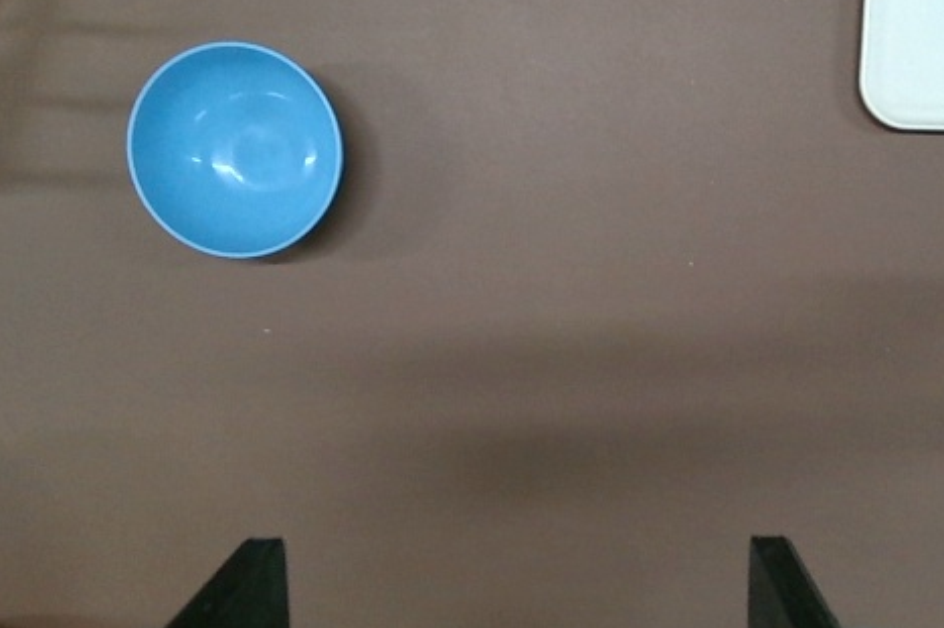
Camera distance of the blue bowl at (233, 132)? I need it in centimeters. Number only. 52.6
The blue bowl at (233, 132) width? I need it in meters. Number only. 0.132
